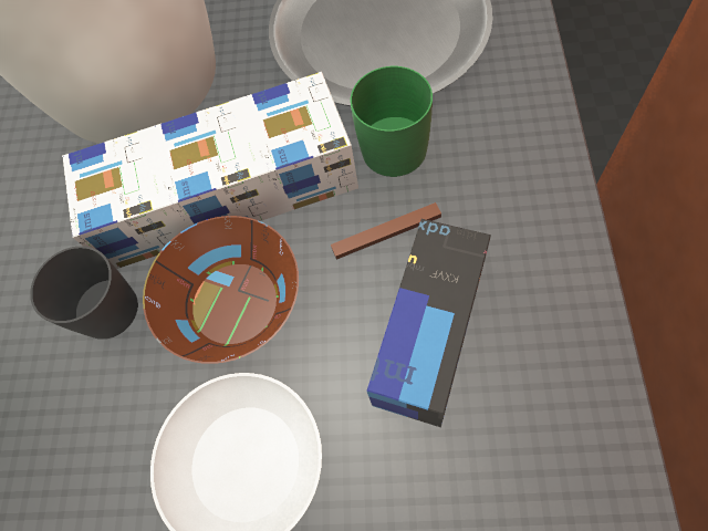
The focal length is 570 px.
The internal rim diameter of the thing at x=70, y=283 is 5 cm.
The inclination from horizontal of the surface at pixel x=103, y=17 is 89 degrees.
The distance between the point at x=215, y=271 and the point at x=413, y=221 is 16 cm.
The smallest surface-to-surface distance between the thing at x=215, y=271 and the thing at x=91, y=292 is 2 cm.
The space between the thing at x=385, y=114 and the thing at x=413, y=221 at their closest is 4 cm.
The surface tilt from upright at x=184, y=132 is 90 degrees.
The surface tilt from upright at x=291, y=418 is 43 degrees.
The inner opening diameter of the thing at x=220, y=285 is 11 cm.
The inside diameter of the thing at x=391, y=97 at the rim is 6 cm.
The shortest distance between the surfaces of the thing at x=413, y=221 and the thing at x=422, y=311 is 2 cm.
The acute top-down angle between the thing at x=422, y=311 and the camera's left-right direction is 72 degrees.
